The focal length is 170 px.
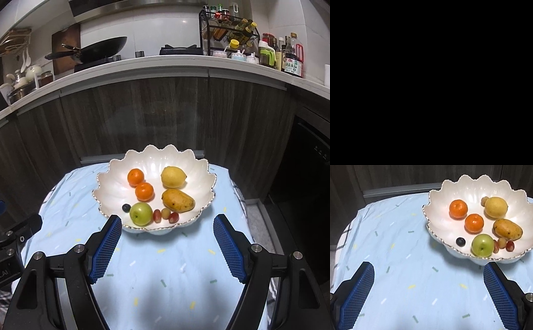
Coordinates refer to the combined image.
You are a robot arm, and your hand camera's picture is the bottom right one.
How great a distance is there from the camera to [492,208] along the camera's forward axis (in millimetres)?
381

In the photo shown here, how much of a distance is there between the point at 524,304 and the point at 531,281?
0.932ft

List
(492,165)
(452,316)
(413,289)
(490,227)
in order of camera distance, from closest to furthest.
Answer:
(452,316), (413,289), (490,227), (492,165)

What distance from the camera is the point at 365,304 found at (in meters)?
0.293

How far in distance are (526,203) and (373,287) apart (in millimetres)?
416

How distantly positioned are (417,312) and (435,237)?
147 mm

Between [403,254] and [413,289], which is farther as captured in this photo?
[403,254]

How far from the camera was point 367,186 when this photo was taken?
0.603 m

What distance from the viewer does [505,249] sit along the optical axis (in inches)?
13.75

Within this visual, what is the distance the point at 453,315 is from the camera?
0.282 m

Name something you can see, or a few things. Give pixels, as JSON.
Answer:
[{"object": "small brownish fruit", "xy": [483, 200]}]

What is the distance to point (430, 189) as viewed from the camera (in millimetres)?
620

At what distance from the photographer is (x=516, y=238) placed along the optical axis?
34.8cm

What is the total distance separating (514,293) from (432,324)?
227 millimetres

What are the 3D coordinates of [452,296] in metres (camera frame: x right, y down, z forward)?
(0.040, 0.094, 0.306)

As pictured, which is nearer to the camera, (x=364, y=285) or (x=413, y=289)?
(x=364, y=285)

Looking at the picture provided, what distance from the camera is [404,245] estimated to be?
0.380m

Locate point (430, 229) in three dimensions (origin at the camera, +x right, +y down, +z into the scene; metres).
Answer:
(-0.002, -0.035, 0.318)
